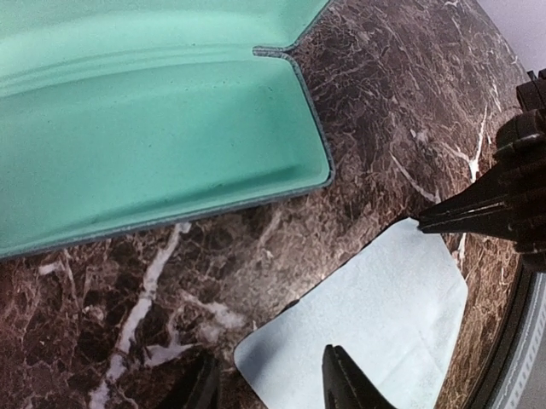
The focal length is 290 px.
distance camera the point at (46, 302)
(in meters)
~0.086 m.
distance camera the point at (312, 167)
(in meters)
~0.120 m.
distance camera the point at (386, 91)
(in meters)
~0.168 m.
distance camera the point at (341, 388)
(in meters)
~0.072 m.
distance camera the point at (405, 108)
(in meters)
~0.172 m.
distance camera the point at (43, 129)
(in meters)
~0.094 m.
